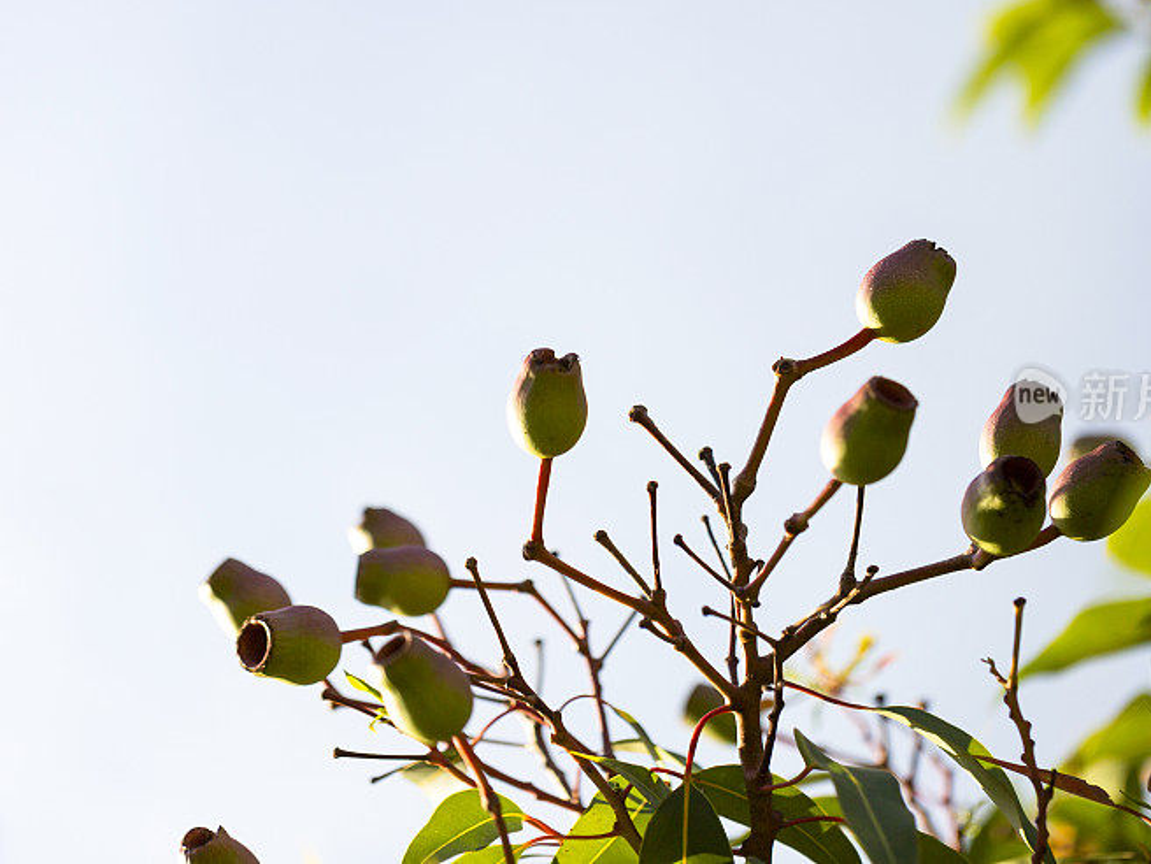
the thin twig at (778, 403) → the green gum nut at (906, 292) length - 1.9 inches
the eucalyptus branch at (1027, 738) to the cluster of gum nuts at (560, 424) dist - 5.9 inches
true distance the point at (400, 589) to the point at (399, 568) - 0.2 inches
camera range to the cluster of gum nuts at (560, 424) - 20.0 inches
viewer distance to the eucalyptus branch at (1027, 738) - 20.7 inches
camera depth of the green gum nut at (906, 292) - 20.5 inches
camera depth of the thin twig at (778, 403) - 19.7 inches
